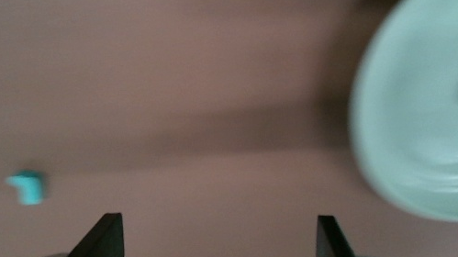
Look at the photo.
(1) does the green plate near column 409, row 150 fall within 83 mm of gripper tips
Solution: No.
